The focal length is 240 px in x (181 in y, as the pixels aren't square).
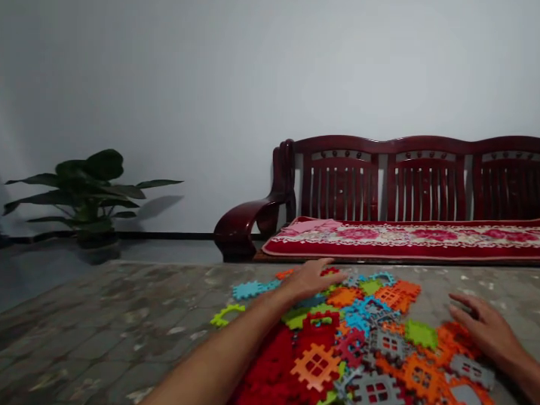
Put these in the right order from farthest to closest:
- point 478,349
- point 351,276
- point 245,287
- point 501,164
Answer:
point 501,164
point 245,287
point 351,276
point 478,349

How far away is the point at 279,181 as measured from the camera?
4.760 feet

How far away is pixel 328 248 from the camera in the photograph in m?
0.94

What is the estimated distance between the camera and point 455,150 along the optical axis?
1.08 meters

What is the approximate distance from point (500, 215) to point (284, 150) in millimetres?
1365

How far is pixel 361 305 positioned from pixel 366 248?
1.608 ft

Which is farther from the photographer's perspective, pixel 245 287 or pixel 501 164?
pixel 501 164

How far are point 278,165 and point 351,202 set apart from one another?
50.8cm

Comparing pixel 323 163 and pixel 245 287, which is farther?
pixel 323 163

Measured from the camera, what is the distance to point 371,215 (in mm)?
1274

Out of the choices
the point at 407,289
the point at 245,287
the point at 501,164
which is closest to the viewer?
the point at 407,289

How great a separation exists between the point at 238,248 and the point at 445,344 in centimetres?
76.8

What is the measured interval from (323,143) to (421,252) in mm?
916

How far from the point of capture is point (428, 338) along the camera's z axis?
0.33 meters

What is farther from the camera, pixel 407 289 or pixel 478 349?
pixel 407 289

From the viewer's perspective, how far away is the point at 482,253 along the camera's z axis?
69.8 centimetres

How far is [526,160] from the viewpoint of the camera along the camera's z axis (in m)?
0.94

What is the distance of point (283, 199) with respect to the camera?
4.602ft

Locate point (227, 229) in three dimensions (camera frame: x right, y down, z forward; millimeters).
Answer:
(-141, 127, 998)

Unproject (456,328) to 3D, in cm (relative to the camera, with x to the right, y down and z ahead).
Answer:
(30.3, 28.9, 34.3)

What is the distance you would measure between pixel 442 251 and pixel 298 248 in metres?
0.56

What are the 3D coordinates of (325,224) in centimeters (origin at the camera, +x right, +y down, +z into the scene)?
(28.9, 16.3, 128.2)

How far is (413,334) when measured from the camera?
34.0 centimetres
